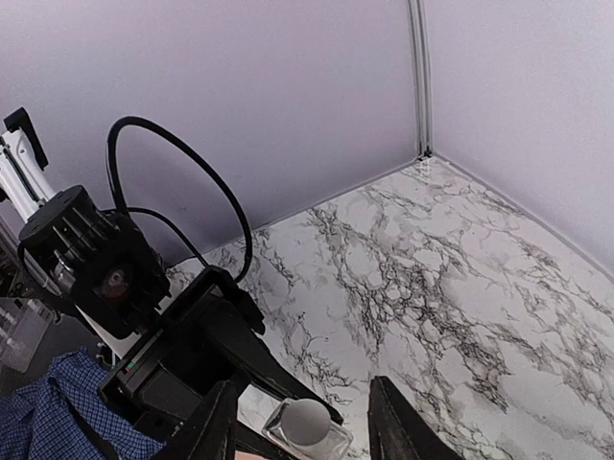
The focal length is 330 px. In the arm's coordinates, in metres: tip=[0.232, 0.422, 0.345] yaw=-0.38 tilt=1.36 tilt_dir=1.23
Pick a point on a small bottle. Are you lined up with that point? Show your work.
Small bottle: at (301, 426)
Where the gripper would land if lowered straight down: (303, 396)
Error right in the picture ≈ -0.002 m
Error up in the picture ≈ -0.009 m
Picture right, in the arm's axes = (cos(yaw), sin(yaw)) = (cos(-0.38), sin(-0.38)) = (0.929, -0.371)
Picture up, in the arm's axes = (-sin(yaw), cos(yaw)) = (0.371, 0.929)
Move = error right * picture right + error up * picture up = -0.002 * (0.929, -0.371) + (-0.009) * (0.371, 0.929) = (-0.005, -0.008) m
New position = tip + move = (0.232, 0.422) + (-0.005, -0.008) = (0.227, 0.414) m
Distance to move = sqrt((-0.005)^2 + (-0.008)^2) = 0.009 m
Lined up (within 0.02 m)? 0.009 < 0.02, so yes
